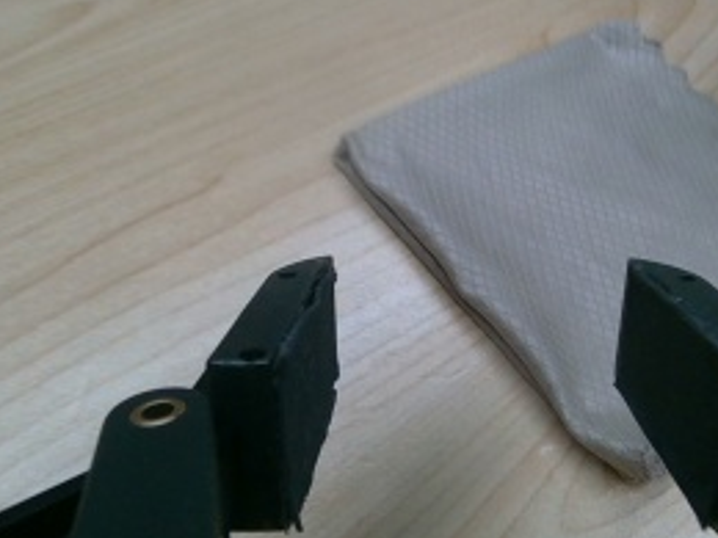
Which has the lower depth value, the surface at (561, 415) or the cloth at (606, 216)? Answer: Looking at the surface at (561, 415) and the cloth at (606, 216), what sits nearer the lens is the surface at (561, 415).
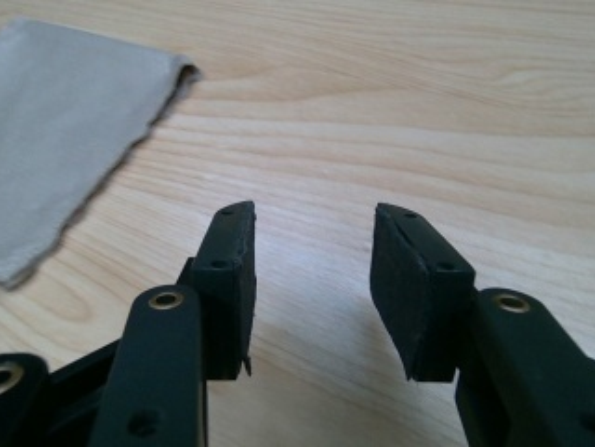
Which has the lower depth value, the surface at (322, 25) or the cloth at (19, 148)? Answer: Looking at the surface at (322, 25) and the cloth at (19, 148), what sits nearer the lens is the cloth at (19, 148).
